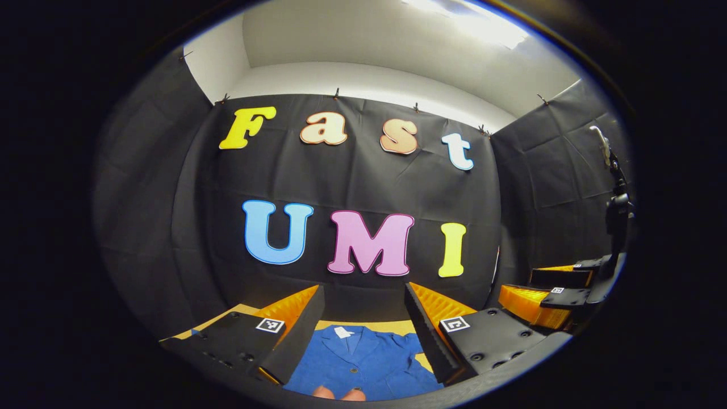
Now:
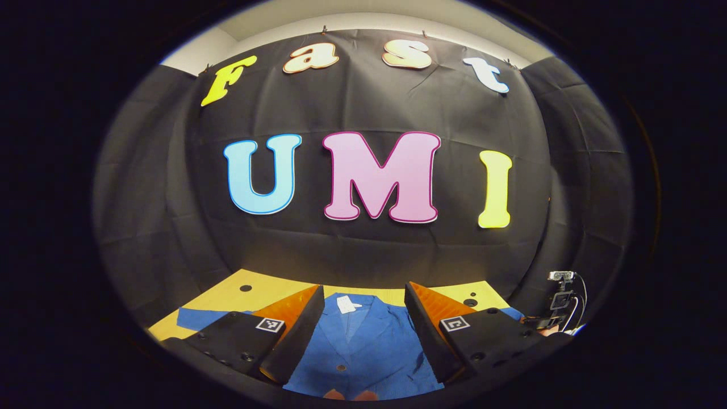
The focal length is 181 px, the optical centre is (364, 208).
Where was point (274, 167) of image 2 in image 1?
[289, 229]
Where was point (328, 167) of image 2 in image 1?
[333, 236]
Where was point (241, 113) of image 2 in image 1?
[261, 173]
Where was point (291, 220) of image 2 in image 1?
[298, 270]
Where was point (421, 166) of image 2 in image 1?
[399, 238]
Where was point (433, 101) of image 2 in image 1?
[411, 189]
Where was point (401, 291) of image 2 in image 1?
[382, 323]
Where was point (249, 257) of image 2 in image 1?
[249, 295]
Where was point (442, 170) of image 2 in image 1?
[413, 240]
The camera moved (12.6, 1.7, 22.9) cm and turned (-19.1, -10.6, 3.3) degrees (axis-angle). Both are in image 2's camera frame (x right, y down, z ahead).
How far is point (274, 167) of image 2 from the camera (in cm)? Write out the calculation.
Same point in image 1: (289, 229)
Lens distortion: too large to triangulate
Estimated depth ≈ 57.4 cm
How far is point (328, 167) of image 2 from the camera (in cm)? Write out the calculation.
Same point in image 1: (333, 236)
Lens distortion: small
Without the rotation = (333, 236) rotated by (19.1, 10.6, -3.3) degrees = (367, 176)
Shift in x = 367 − 328 = 39 px
Pixels from centre = 367 − 364 = 3 px
Depth = (focal length × move right − pixels from centre × move ahead) ÷ shift = (181 × 12.6 − 3 × 22.9) ÷ 39 = (2280.6 − 68.7) ÷ 39 = 2211.9 ÷ 39 = 56.7 cm
